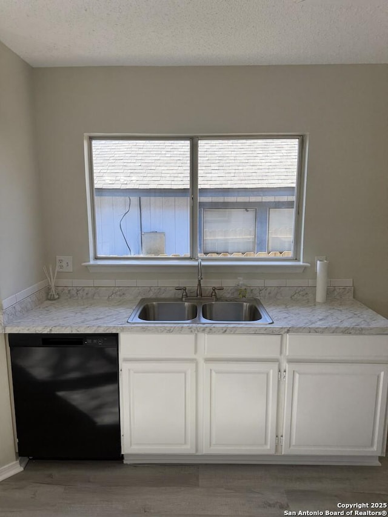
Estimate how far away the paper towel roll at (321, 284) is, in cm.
215.8
